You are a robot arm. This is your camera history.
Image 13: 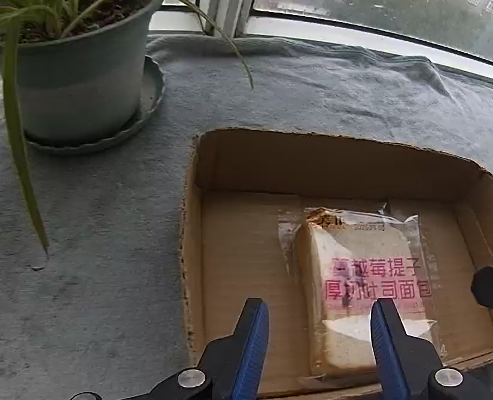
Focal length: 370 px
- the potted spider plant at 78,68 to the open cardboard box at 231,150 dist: 12.4 centimetres
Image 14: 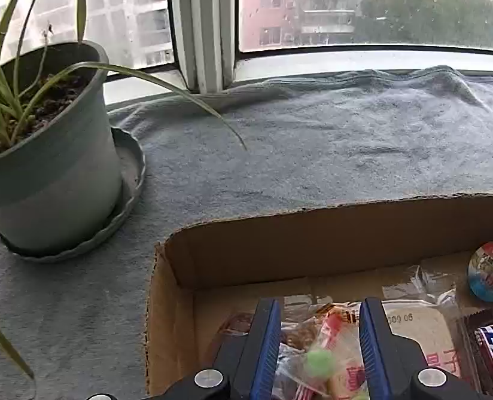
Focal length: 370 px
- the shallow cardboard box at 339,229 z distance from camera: 21.3 centimetres
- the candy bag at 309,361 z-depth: 15.9 centimetres
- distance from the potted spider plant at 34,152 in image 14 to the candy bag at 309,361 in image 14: 18.7 centimetres
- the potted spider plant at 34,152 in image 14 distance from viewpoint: 18.9 centimetres
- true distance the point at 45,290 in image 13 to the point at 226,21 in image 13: 33.6 centimetres
